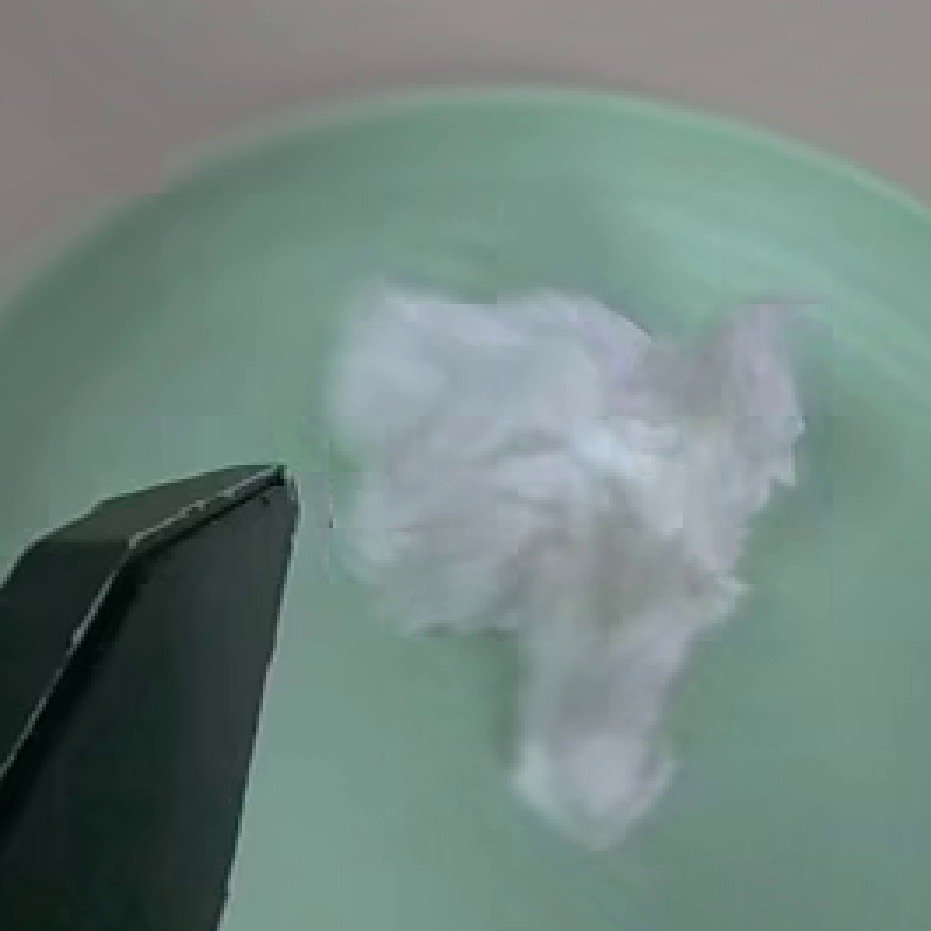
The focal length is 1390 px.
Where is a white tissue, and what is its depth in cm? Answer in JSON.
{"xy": [512, 502], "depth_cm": 18.0}
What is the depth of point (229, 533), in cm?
9.0
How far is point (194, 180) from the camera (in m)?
0.20
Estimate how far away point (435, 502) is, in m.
0.18
